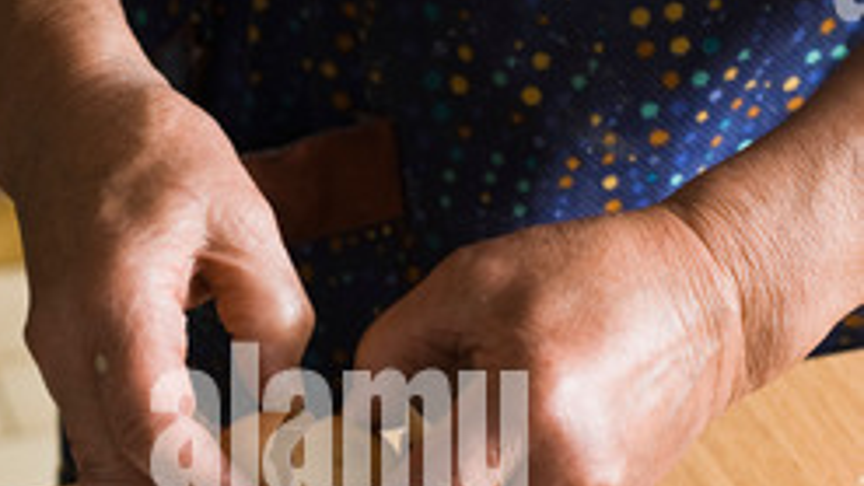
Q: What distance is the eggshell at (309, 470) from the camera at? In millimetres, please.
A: 752 mm.
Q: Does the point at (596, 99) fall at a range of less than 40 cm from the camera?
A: No.
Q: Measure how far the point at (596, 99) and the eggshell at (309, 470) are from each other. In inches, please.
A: 6.5 in.
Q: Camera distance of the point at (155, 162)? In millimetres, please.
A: 763 mm.
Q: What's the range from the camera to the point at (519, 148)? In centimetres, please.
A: 87.2 cm.
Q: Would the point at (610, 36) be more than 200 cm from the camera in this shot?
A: No.
